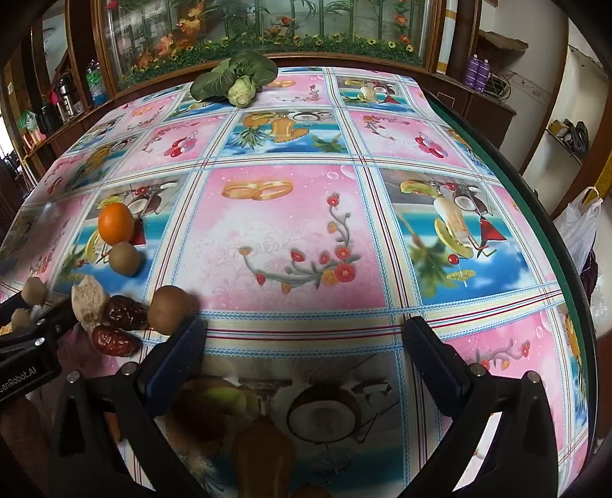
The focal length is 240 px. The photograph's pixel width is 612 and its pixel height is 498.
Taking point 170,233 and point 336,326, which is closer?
point 336,326

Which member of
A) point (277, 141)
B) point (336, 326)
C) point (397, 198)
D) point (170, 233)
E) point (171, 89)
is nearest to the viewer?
point (336, 326)

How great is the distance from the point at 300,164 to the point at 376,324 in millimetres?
143

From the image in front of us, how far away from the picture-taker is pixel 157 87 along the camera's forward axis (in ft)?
2.721

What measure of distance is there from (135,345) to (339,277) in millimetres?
121

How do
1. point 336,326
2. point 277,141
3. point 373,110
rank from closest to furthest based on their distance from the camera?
1. point 336,326
2. point 277,141
3. point 373,110

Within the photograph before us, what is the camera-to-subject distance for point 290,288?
12.5 centimetres

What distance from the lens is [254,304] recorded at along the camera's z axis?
12.0 centimetres

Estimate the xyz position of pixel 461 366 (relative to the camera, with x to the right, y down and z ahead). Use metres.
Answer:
(0.056, 0.040, 0.062)

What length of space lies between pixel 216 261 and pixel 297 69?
16.75 inches

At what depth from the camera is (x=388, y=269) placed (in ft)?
0.435

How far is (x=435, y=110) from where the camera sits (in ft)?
1.074

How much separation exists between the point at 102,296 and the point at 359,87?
0.447 m

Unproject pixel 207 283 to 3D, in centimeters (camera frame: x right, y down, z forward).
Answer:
(-5.5, 1.8, 12.6)

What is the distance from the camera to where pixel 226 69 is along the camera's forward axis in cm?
25.5

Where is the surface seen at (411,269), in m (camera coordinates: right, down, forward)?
(0.066, 0.010, 0.132)

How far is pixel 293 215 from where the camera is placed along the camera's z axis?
156 mm

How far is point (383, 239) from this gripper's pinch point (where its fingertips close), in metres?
0.070

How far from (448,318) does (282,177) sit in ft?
0.506

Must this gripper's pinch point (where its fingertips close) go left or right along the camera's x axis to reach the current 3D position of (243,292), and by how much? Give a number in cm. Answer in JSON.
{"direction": "left", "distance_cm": 3.3}

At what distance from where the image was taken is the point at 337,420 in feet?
0.281

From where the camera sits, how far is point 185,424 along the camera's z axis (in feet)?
0.262

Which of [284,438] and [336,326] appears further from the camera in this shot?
[336,326]

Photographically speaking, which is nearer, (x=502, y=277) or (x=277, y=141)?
(x=502, y=277)

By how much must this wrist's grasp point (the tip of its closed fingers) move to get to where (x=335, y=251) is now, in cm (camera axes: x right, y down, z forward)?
(1.8, -3.8, 1.0)

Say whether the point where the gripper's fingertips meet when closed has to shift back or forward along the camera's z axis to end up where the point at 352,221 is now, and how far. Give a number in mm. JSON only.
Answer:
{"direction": "forward", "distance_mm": 24}

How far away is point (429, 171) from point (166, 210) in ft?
0.775
